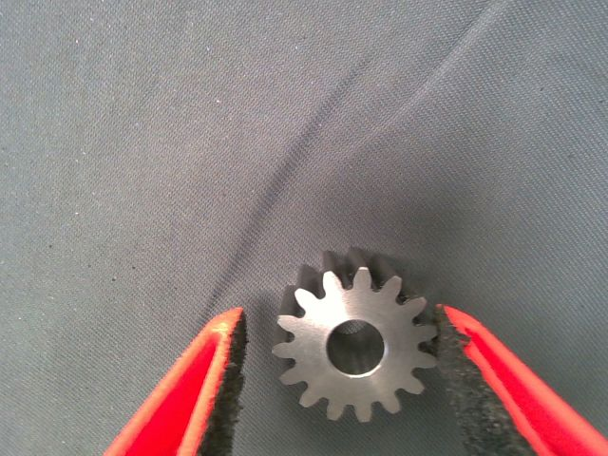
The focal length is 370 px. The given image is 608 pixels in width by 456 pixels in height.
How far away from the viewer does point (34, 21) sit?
0.101m

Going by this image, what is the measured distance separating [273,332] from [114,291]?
0.051 meters

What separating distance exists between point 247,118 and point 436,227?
6.4 cm

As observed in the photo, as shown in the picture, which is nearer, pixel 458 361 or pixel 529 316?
pixel 458 361

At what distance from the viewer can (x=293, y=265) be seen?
0.111 metres

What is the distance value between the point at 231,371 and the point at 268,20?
3.60 inches

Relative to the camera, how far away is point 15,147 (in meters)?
0.106

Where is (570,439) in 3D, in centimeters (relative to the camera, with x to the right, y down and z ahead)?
(4.2, 3.3, 5.8)

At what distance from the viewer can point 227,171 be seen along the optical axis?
0.107 metres

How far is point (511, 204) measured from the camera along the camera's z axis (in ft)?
0.354

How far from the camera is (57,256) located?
0.363 ft

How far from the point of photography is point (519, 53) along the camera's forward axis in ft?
0.333

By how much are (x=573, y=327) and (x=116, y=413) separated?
0.149 meters

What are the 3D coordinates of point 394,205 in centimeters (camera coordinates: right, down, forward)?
(2.6, -0.9, 10.8)

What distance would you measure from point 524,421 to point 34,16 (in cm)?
15.0

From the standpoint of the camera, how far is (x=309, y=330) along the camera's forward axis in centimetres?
8.7

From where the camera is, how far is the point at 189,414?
6.8 cm

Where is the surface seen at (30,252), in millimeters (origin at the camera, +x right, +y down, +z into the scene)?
(-84, 5, 110)

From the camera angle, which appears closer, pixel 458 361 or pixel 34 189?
pixel 458 361

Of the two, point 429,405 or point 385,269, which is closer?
point 385,269
